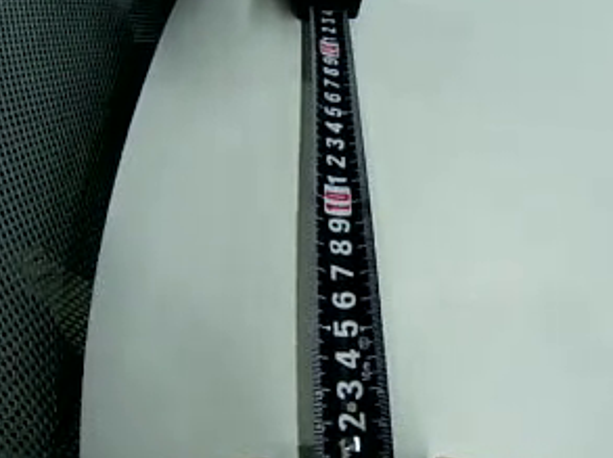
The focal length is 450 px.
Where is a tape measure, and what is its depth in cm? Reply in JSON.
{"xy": [352, 413], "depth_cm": 13.1}
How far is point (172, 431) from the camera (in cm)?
13.7
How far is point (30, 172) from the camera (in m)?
0.165
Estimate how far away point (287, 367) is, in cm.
14.8
